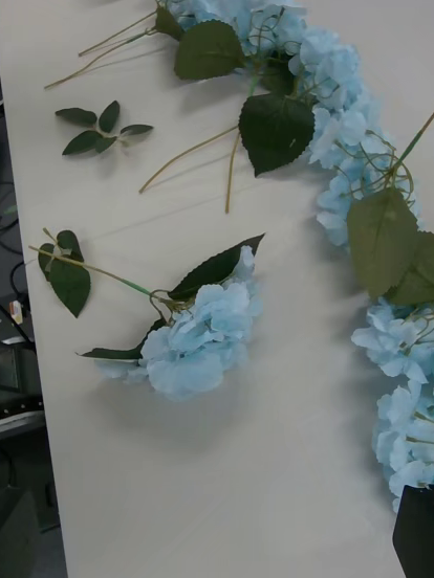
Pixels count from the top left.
How much depth separates the spot at pixel (347,429) from the spot at pixel (186,102)? It's 183 mm farther away.
How far is the spot at pixel (235,387) to the spot at pixel (347,429)? Estimated: 115 mm.
Estimate the camera's range to the spot at pixel (428,132). I'd say 513 mm.
i need the depth for the spot at pixel (235,387) The depth is 420 mm.
how much farther is the spot at pixel (402,92) compared to the spot at pixel (243,486) The gap is 157 mm.
how far between the spot at pixel (186,102) and the spot at pixel (243,486) They're about 493 mm apart.
